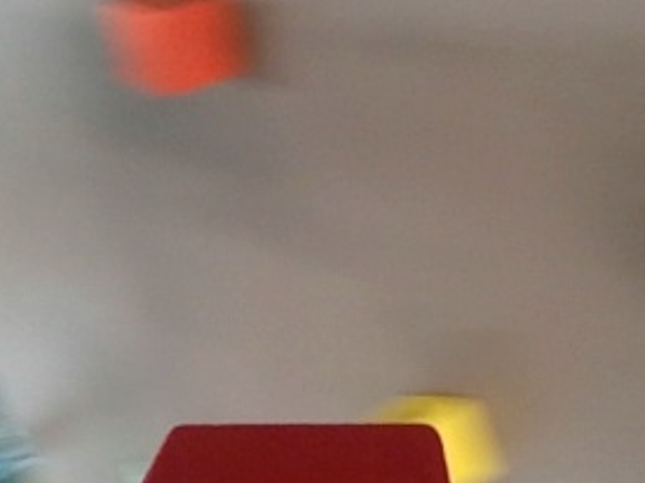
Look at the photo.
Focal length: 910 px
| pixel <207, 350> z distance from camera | 77.0 cm |
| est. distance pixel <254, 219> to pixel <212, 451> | 46.7 cm |
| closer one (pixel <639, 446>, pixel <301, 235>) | pixel <639, 446> |
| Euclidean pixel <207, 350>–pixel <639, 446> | 43.1 cm |
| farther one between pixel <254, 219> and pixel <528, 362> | pixel <254, 219> |
